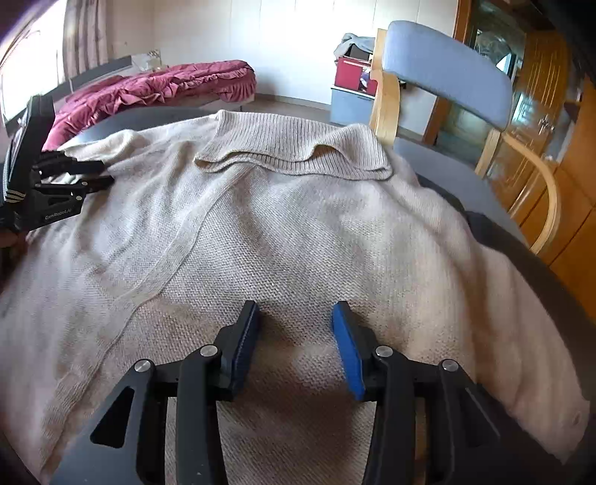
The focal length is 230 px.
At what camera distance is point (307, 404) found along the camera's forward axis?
0.091 metres

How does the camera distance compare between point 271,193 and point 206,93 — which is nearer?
point 271,193

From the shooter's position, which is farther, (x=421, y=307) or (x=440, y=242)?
(x=440, y=242)

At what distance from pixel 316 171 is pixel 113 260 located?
0.193 m

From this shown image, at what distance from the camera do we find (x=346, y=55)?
132.6 centimetres

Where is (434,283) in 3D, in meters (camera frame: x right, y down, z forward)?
(0.090, 0.022, 0.126)

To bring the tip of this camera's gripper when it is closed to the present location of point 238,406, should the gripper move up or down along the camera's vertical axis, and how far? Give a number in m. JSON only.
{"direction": "down", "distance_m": 0.036}

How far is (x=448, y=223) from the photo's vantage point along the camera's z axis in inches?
6.77

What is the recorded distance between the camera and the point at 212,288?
127 mm

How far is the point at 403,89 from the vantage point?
160.5cm

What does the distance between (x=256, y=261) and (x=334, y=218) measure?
6.7cm

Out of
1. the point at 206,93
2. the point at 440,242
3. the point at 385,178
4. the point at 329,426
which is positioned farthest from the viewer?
the point at 206,93

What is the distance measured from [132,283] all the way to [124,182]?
5.48 inches

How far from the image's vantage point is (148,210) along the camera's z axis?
0.550 feet

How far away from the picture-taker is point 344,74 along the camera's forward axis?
4.676ft

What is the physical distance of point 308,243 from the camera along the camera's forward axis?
149 mm

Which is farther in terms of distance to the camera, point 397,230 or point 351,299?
point 397,230

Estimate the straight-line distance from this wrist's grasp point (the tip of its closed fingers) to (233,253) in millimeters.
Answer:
52

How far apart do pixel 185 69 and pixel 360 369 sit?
207.3cm

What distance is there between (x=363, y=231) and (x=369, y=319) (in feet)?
0.219

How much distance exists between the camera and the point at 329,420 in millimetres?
86

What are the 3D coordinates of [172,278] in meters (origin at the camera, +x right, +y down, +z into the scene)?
(-0.077, 0.019, 0.130)

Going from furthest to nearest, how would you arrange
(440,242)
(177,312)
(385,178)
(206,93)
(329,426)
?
(206,93) → (385,178) → (440,242) → (177,312) → (329,426)

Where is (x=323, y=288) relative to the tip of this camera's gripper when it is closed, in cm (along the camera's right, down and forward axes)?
(1.6, -1.4, 0.1)

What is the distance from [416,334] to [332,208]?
0.109 meters

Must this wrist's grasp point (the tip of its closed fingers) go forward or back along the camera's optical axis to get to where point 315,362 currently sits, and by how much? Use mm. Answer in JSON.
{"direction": "back", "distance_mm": 26}

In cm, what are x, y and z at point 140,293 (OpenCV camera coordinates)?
(-9.8, 2.9, 12.1)
